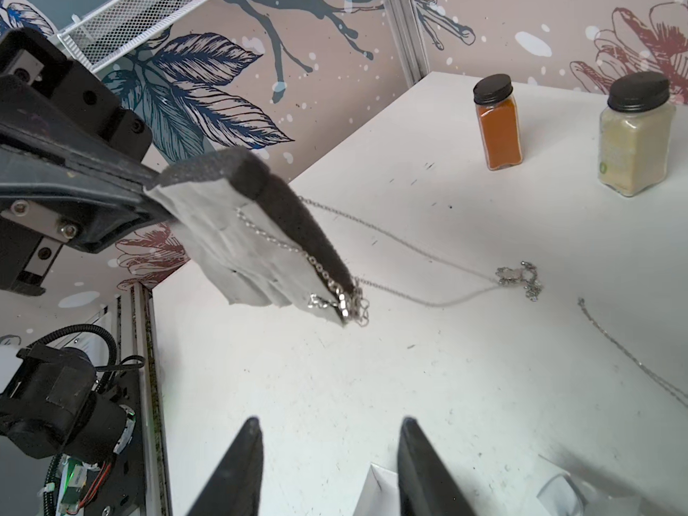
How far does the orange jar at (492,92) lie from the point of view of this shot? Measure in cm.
41.7 cm.
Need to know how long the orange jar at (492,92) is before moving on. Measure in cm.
11.0 cm.
